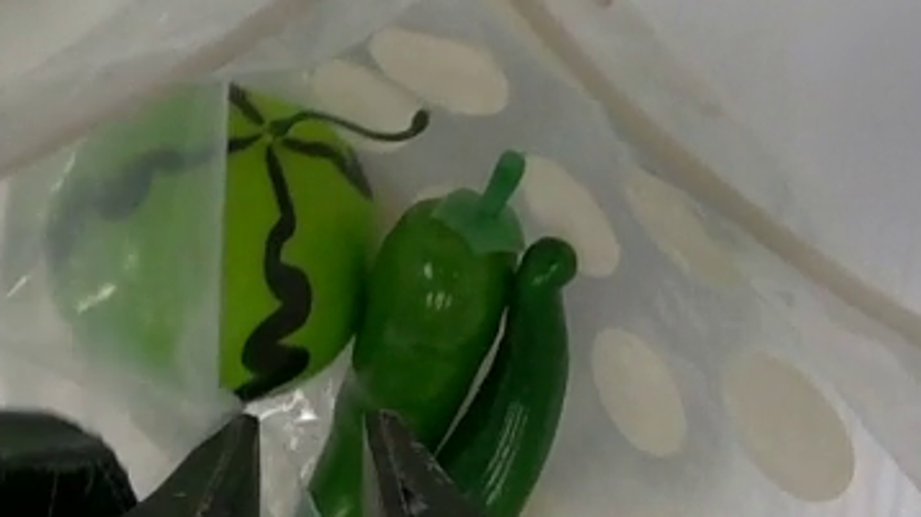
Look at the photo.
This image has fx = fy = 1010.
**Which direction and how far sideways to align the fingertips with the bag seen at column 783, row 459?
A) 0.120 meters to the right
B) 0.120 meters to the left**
A

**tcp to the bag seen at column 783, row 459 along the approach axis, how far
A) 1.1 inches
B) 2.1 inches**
B

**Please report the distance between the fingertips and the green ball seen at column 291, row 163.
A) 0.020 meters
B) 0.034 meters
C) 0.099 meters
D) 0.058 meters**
C

